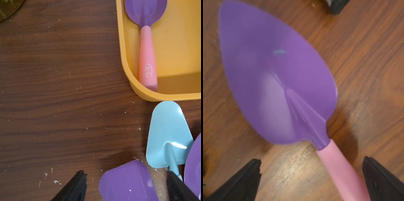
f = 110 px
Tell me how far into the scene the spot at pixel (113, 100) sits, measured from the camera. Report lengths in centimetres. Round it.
18

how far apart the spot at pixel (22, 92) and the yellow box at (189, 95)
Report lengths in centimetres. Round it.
25

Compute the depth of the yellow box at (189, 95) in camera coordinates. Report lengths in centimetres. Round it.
10

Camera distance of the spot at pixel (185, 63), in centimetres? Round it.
16

